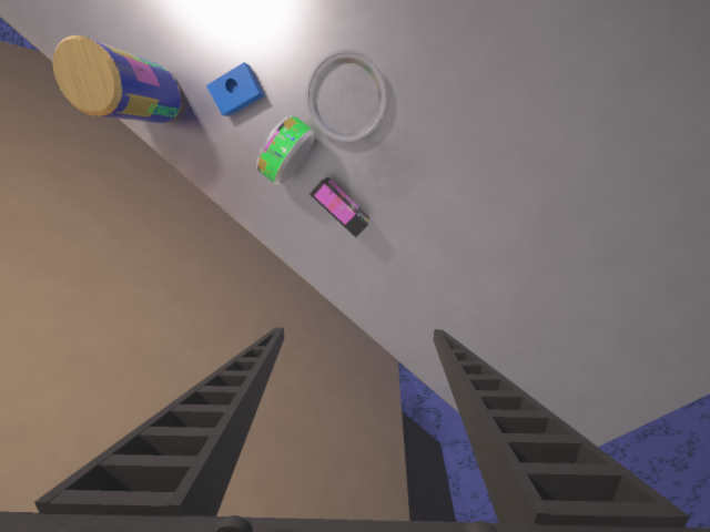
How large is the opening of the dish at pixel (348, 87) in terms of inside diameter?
~3.9in
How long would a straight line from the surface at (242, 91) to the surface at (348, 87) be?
~5.5in
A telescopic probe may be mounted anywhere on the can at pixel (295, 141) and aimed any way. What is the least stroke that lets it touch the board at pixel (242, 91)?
~2.1in
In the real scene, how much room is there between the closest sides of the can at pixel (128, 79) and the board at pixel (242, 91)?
~1.8in
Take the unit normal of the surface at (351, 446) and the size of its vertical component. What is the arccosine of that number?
~90°
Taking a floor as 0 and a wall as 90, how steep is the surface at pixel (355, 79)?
~0°
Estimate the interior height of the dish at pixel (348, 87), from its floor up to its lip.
~0.5in
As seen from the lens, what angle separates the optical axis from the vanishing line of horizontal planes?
~68°
